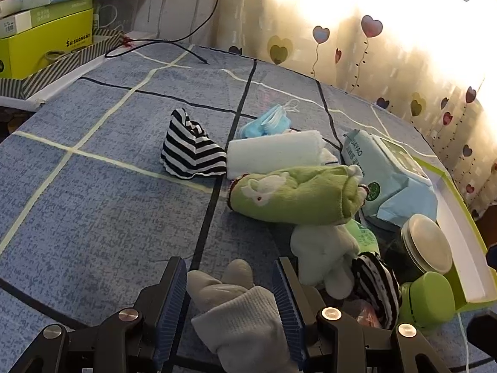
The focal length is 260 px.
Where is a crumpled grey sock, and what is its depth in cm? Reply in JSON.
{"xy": [241, 321], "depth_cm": 13.9}
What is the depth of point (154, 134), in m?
0.29
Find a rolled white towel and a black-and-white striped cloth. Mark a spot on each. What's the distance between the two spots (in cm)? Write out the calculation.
Rolled white towel: pixel (275, 154), depth ≈ 26.0 cm
Black-and-white striped cloth: pixel (192, 150), depth ≈ 24.8 cm
Difference across the image ≈ 8.2 cm
Depth difference = 26.0 − 24.8 = 1.2 cm
Straight-line distance = √(difference across the image² + depth difference²) = √(8.2² + 1.2²) = 8.3 cm
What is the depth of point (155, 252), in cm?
19.7
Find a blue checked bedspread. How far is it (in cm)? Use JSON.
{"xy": [79, 210], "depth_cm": 20.4}
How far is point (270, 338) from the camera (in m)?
0.13
